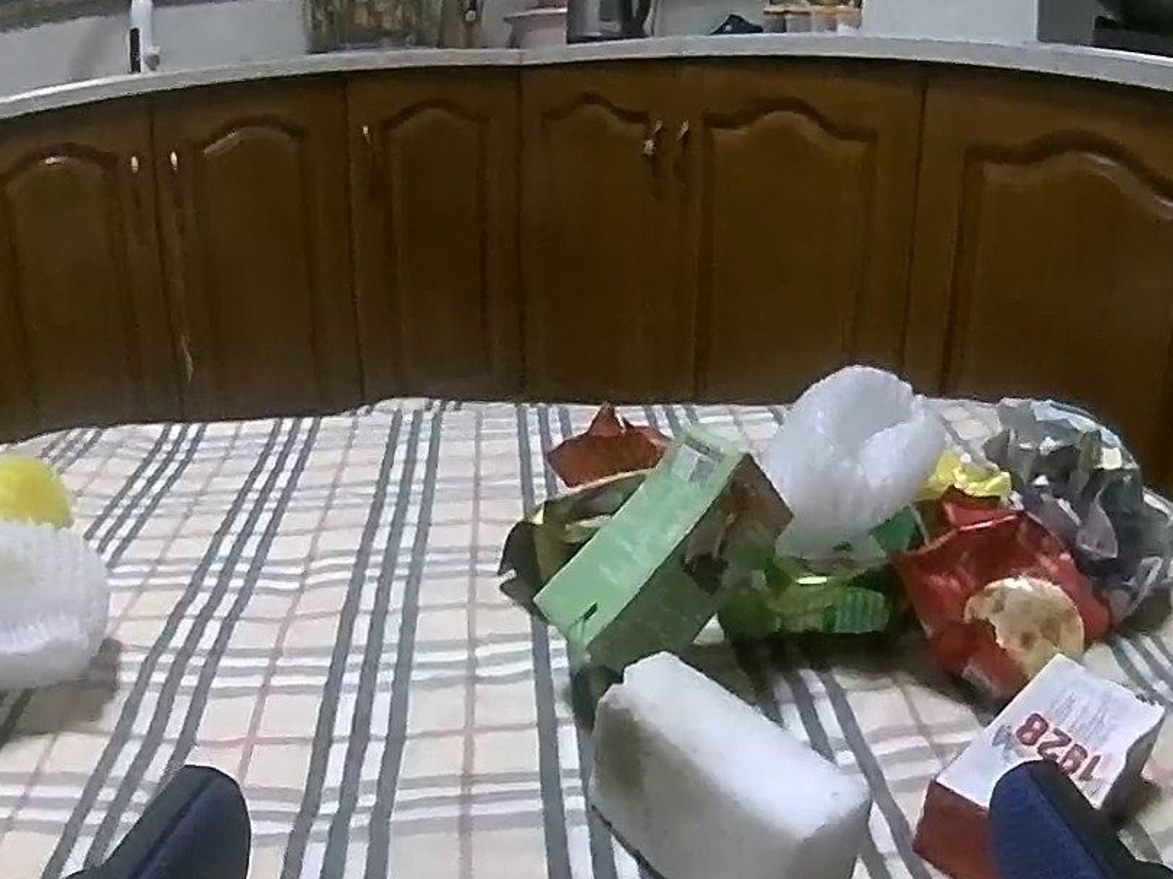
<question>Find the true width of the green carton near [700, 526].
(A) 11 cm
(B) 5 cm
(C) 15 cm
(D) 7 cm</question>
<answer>(B)</answer>
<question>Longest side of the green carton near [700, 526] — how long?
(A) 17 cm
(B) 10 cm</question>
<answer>(B)</answer>
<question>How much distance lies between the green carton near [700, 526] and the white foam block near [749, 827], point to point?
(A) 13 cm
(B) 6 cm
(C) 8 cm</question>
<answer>(A)</answer>
